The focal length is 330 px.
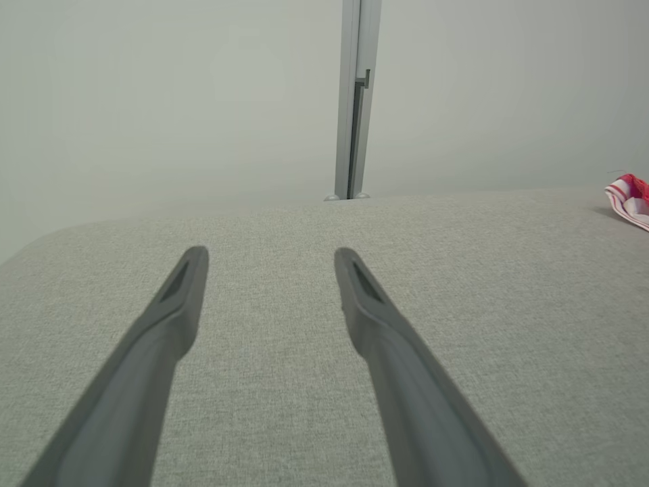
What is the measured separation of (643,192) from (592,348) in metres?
0.27

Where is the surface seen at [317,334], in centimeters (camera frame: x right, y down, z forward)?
(-0.6, 7.0, 25.8)

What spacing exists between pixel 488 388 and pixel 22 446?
0.978ft

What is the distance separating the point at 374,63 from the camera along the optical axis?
65.0 cm

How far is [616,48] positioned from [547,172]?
10.86 inches

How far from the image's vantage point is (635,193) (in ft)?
1.39

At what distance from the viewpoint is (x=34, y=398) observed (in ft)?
0.67

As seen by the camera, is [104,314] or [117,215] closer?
[104,314]

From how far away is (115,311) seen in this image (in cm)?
27.5

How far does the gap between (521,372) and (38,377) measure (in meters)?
0.34

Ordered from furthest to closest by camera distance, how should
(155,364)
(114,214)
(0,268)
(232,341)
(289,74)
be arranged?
(114,214) > (289,74) > (0,268) > (232,341) > (155,364)

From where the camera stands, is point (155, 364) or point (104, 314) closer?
point (155, 364)

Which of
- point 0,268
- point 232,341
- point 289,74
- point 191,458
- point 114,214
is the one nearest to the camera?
point 191,458

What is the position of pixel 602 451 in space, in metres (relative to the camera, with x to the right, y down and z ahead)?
(0.157, 0.118, 0.201)

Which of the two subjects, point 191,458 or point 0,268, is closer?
point 191,458

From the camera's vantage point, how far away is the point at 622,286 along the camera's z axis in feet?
1.02

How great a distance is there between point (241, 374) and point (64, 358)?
144mm

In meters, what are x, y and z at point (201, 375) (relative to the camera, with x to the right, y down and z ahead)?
(-0.086, 0.093, 0.226)

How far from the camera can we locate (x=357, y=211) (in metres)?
0.45

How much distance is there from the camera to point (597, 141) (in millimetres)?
813

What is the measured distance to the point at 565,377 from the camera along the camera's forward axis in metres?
0.24

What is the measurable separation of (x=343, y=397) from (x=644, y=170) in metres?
1.05

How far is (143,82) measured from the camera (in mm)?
593
